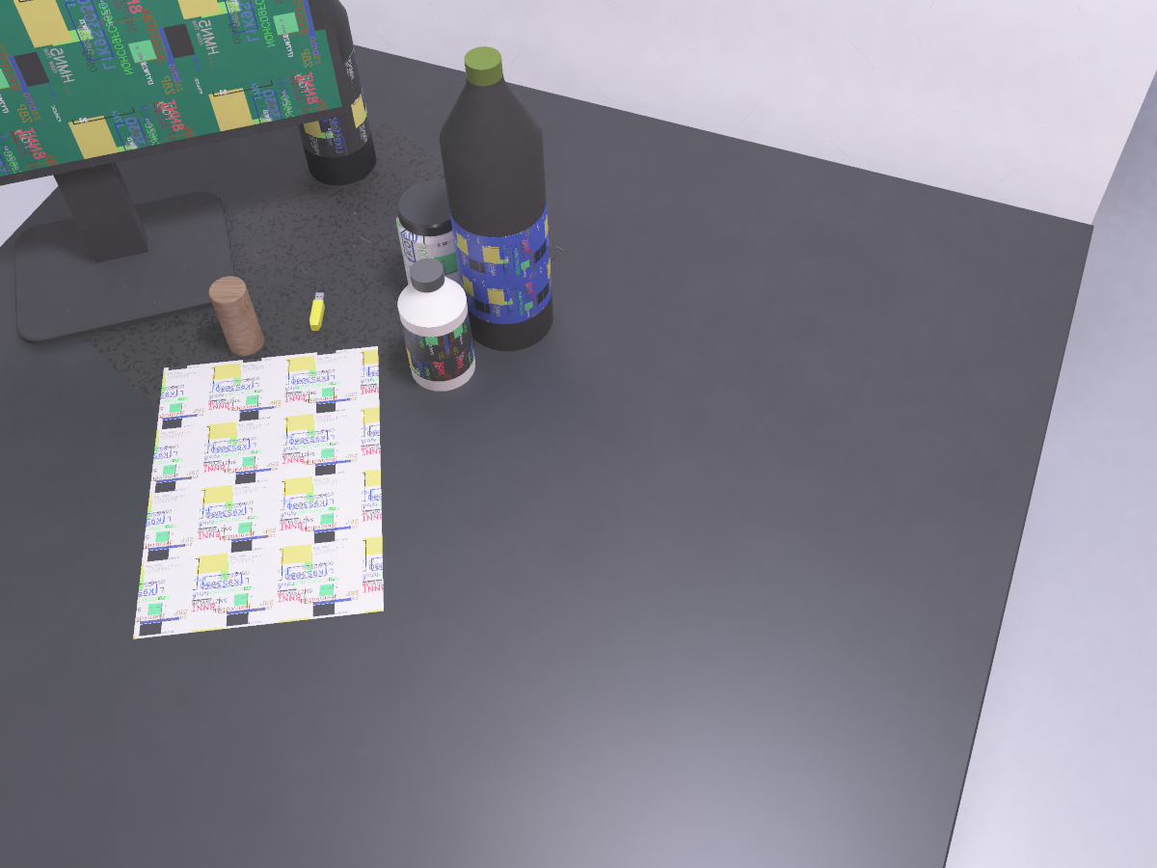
Q1. What depth would a depth sensor at the camera report for the cylinder at (236, 315)?
A1. 117 centimetres

Q2. Quick one: depth of the plug at (317, 311)?
A2. 123 centimetres

Q3. If you measured straight from the plug at (317, 311) to the cylinder at (236, 315) with a ruler, what would you get?
A3. 9 centimetres

Q4. closest to cam between the spot at (174, 254) and the bottle at (497, 207)?
A4. the bottle at (497, 207)

Q5. Can you tell how far the spot at (299, 378) is from the camera?
A5. 120 centimetres

Q6. How far from the camera would you say the spot at (427, 160) is?
A6. 138 centimetres

Q7. Roughly how far is the bottle at (497, 207) from the spot at (299, 378) in the actual scene?
A7. 28 centimetres

